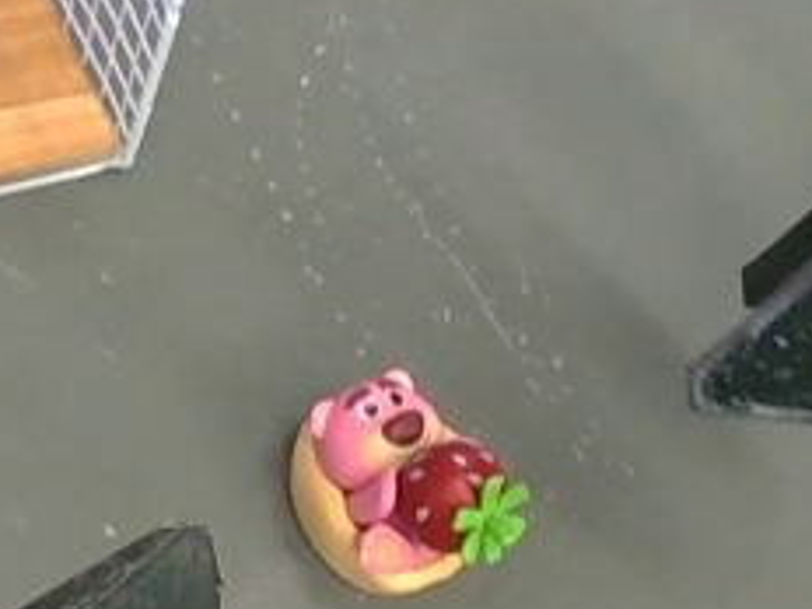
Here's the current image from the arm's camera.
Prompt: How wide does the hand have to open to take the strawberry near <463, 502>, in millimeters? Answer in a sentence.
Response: The strawberry near <463, 502> measures 36 mm across.

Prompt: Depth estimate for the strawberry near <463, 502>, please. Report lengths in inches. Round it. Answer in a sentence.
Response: The distance from the camera to the strawberry near <463, 502> is 14 in.

